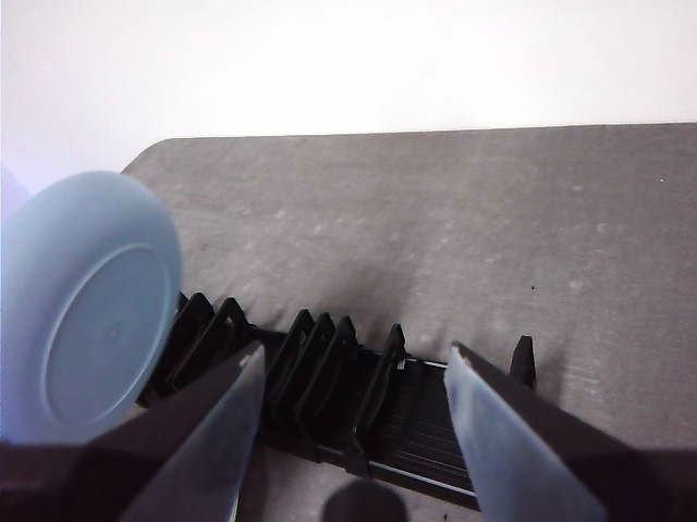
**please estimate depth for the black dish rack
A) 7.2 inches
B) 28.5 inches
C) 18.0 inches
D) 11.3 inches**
C

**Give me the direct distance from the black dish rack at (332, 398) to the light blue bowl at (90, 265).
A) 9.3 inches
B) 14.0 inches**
A

